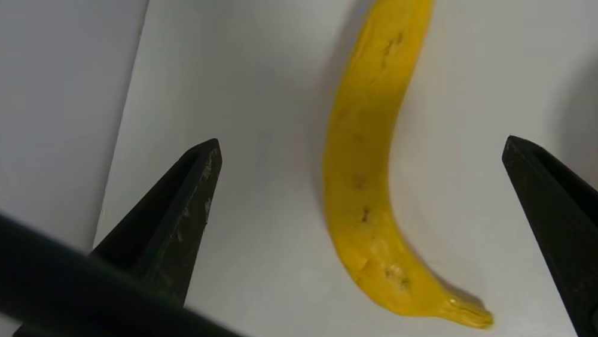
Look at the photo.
The banana at (373, 151) lies at roughly 19.1 cm from the camera.
From the look of it, point (38, 82) is 20.9 cm from the camera.
The depth at point (2, 72) is 19.1 cm.
The picture puts point (237, 63) at a depth of 24.7 cm.
The distance from the camera to point (314, 297) is 23.2 cm.
The camera is separated from point (429, 222) by 21.6 cm.
A straight line from point (38, 82) to the banana at (373, 151) would be 17.8 cm long.
